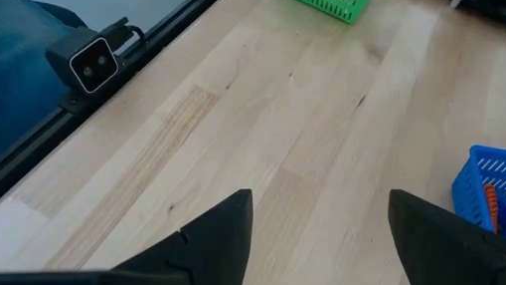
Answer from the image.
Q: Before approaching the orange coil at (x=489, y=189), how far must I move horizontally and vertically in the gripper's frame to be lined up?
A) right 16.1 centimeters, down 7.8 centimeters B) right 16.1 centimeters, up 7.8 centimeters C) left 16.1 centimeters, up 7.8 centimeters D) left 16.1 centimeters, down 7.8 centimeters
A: A
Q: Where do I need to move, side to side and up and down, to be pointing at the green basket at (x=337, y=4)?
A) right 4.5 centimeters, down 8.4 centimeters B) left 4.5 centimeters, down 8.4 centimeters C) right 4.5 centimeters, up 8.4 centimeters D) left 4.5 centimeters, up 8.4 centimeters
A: C
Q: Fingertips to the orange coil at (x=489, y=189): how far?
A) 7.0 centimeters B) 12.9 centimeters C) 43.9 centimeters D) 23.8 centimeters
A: D
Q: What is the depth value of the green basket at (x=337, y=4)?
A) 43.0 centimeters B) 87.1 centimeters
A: A
